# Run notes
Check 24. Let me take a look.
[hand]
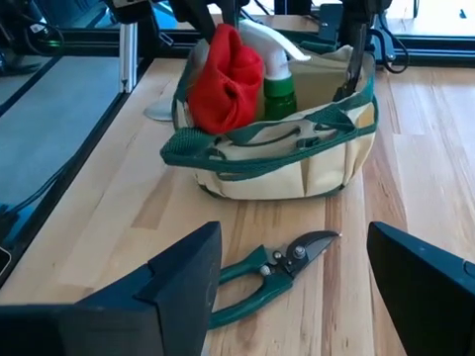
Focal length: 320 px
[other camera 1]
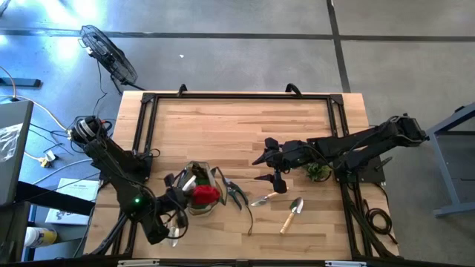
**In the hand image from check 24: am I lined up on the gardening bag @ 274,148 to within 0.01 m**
No

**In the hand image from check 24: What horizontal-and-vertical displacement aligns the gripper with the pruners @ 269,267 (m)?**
Left by 0.012 m / down by 0.133 m

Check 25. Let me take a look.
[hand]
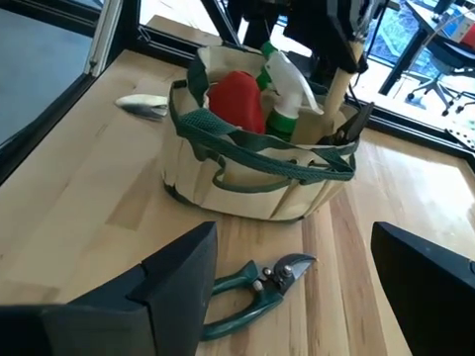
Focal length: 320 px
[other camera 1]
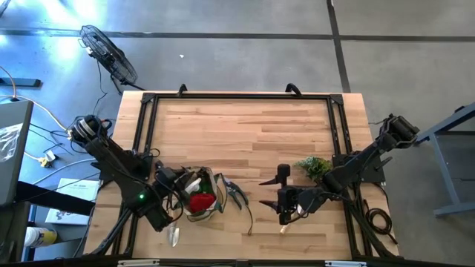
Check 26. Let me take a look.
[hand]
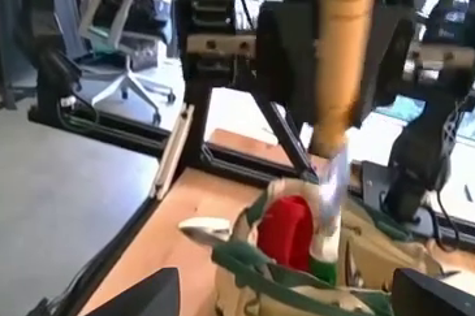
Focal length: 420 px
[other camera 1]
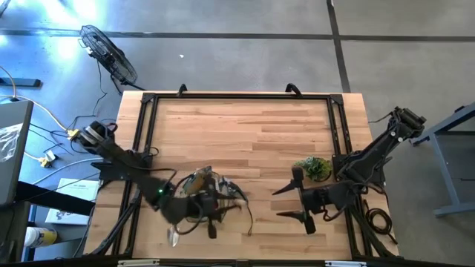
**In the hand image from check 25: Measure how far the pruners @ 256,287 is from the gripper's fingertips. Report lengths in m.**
0.219 m

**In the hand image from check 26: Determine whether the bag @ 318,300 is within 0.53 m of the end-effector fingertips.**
Yes

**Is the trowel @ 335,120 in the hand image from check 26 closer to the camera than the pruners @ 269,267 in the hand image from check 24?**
Yes

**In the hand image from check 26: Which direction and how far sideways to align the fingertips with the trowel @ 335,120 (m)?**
Right by 0.028 m

